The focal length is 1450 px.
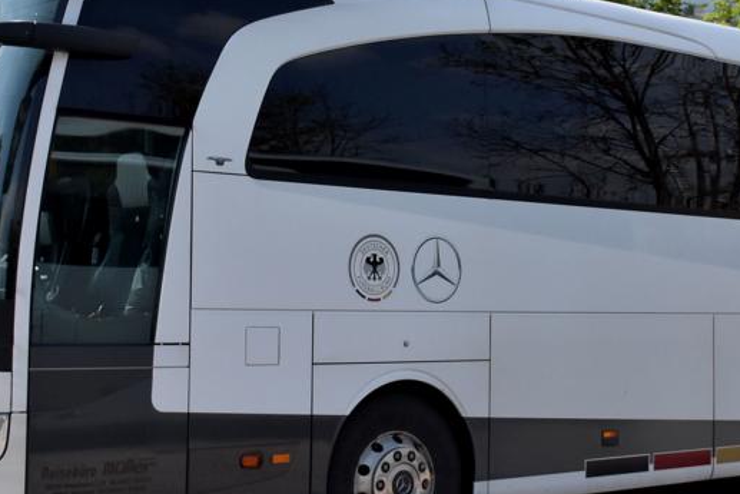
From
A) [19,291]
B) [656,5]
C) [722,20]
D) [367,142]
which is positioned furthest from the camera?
[722,20]

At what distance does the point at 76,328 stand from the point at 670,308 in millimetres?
4744

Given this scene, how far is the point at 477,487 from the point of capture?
924 centimetres

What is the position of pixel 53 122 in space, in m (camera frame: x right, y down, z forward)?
(-1.65, -0.65, 7.60)

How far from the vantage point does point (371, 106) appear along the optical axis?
879cm

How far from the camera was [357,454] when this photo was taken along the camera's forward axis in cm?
868

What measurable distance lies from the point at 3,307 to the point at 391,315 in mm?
2448

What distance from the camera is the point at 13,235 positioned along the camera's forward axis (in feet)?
24.5

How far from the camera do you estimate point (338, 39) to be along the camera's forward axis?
8702 millimetres

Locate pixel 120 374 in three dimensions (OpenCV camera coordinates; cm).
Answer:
(-131, 67, 771)

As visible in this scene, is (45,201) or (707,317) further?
(707,317)

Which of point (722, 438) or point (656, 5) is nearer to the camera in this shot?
point (722, 438)

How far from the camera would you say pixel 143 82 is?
25.9 ft

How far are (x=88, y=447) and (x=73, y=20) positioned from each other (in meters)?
2.25

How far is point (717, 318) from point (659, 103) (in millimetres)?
1696

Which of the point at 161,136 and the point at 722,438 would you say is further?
the point at 722,438

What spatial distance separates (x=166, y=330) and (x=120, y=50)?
1519 mm

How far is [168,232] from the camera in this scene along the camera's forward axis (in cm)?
791

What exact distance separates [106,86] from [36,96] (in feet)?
1.25

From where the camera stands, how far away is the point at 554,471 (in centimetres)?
972

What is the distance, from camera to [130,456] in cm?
771

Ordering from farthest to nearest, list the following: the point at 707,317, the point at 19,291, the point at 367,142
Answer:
the point at 707,317
the point at 367,142
the point at 19,291

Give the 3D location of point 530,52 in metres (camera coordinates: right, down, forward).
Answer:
(1.10, -1.33, 9.82)
